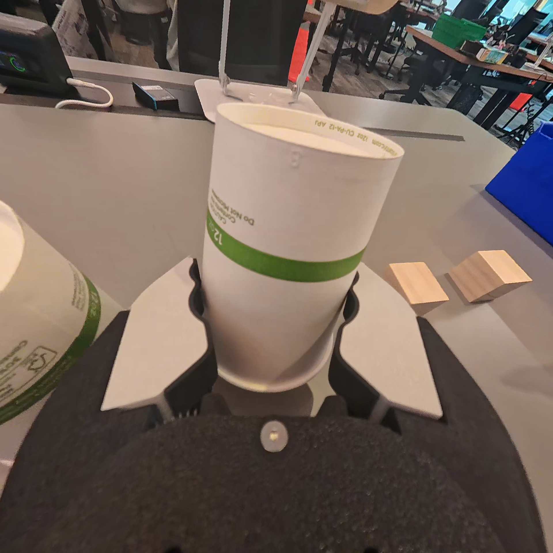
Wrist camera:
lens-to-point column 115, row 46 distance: 220.8 cm
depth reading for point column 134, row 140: 28.3 cm
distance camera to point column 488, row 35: 249.1 cm
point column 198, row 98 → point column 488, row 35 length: 393.8 cm
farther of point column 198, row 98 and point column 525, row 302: point column 198, row 98
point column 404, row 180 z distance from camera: 36.5 cm
